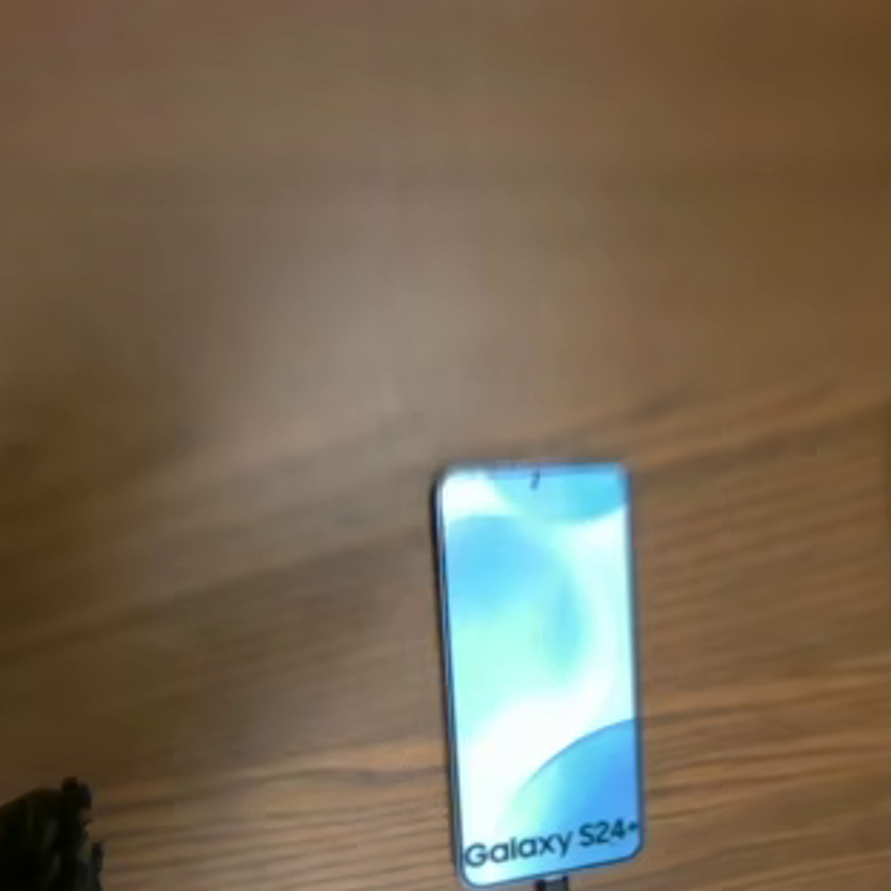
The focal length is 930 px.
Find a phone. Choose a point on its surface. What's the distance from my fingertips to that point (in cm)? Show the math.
Where the fingertips would meet: at (533, 844), depth ≈ 9.5 cm
Phone: at (535, 561), depth ≈ 34.6 cm
Ahead = object depth − fingertip depth = 34.6 − 9.5 = 25.1 cm
Right of the fingertips ≈ -0.2 cm
Down from the fingertips ≈ -1.7 cm
Distance = √(ahead² + right² + down²) = √(25.1² + (-0.2)² + (-1.7)²) = 25.2 cm
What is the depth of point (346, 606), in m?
0.334
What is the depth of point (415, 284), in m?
0.335
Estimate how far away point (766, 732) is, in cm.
39.3
